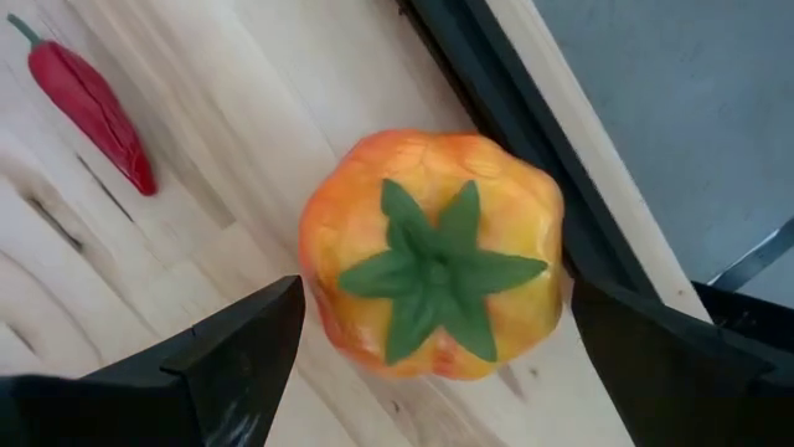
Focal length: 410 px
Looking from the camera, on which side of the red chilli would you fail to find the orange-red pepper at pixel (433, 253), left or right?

Left.

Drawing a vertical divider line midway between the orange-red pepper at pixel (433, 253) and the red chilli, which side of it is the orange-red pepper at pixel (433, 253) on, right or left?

Right.

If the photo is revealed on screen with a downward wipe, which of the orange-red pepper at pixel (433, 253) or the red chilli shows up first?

The red chilli.

